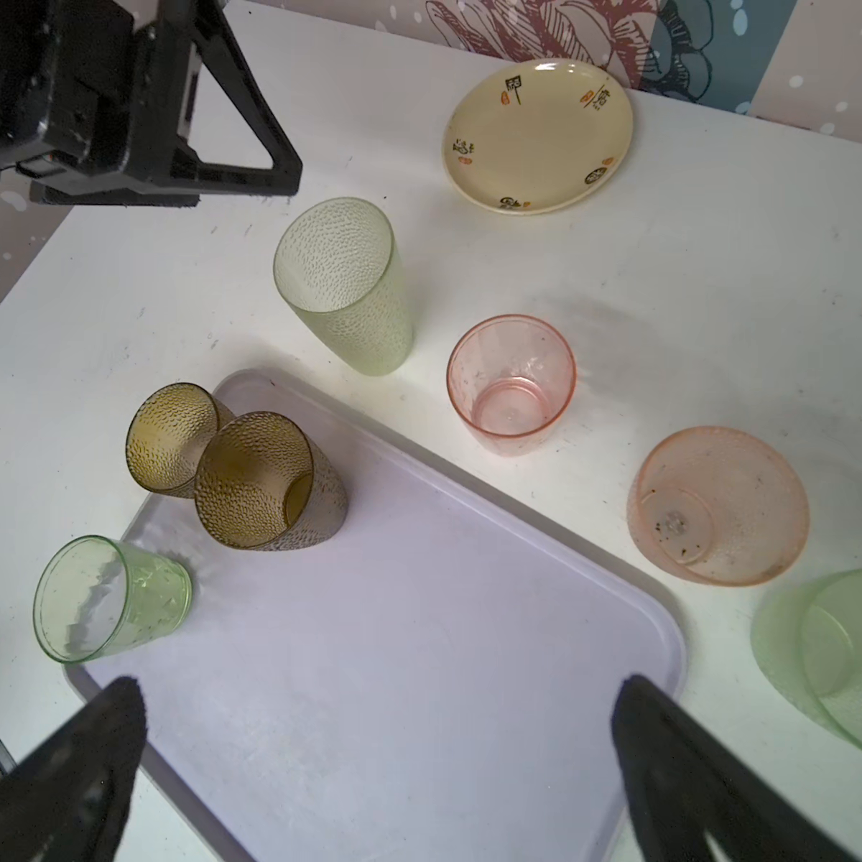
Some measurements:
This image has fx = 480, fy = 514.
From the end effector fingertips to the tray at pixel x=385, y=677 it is 25.1 cm.
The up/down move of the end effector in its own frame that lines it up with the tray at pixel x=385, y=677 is 19.6 cm down.
